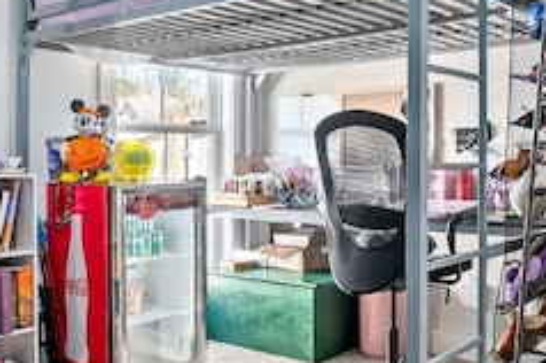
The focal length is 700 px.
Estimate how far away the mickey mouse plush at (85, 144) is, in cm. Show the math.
Opposite edges: (80, 99), (72, 181)
True size ≈ 35.1 cm
Apparent size = sqrt((80 - 72)^2 + (181 - 99)^2) = 82 px
Depth = focal length * true size / apparent size = 700 * 35.1 / 82 = 299.6 cm
